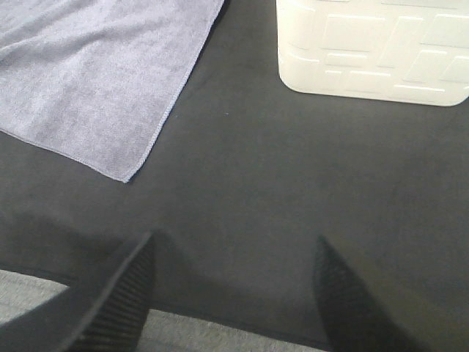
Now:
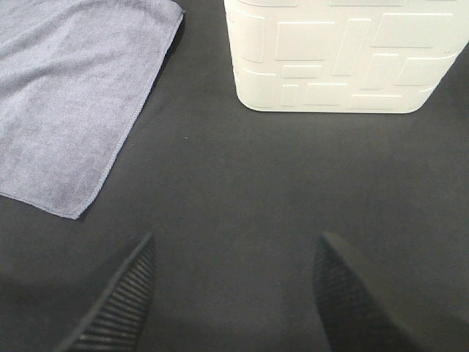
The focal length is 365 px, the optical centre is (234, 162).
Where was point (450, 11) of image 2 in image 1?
out of view
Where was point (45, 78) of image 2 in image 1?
[98, 42]
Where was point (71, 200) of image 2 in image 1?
[122, 164]
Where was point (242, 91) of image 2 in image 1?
[284, 72]
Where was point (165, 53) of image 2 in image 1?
[211, 24]
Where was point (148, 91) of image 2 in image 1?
[193, 63]
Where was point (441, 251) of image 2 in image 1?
[458, 246]
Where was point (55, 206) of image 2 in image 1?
[108, 168]
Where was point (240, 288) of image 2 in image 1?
[266, 259]
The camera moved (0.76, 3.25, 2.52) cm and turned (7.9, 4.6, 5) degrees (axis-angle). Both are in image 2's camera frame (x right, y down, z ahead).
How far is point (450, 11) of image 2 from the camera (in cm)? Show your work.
In image 1: out of view, so can't triangulate
Depth: about 30.7 cm
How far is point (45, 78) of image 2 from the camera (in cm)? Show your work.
In image 1: (98, 42)
Lens distortion: small
Corrected for the turn = (98, 42) rotated by (-7.9, -4.6, -5) degrees = (61, 106)
Parallax in y = 106 - 78 = 28 px
Pixels from centre = 106 - 162 = -56 px
Depth = (focal length * move down - pixels from centre * move ahead) / parallax = (365 * 3.25 - (-56) * 2.52) / 28 = (1186.25 - (-141.12)) / 28 = 1327.37 / 28 = 47.4 cm
